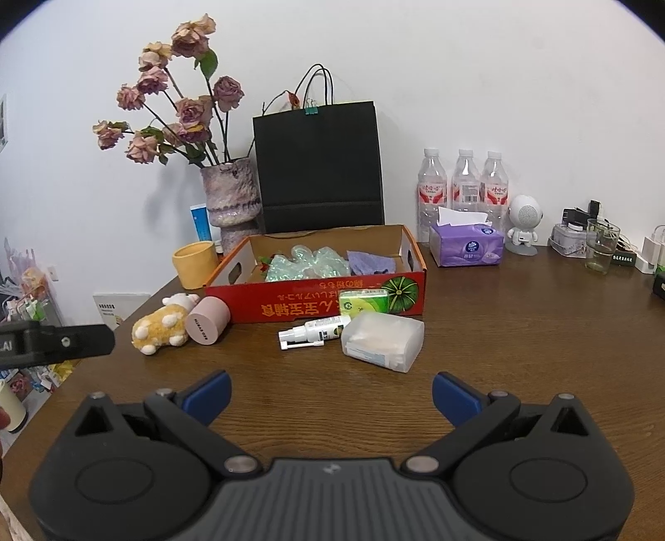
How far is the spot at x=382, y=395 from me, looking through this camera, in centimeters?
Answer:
31.5 centimeters from the camera.
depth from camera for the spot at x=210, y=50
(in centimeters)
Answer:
36.6 centimeters or so.
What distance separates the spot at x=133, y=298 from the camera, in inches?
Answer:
It's about 40.3 inches away.
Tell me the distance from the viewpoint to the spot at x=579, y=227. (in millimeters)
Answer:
The spot at x=579, y=227 sits about 546 millimeters away.
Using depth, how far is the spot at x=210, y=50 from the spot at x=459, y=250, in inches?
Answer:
Best guess: 23.0 inches.
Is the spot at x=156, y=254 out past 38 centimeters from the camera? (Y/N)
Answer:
Y
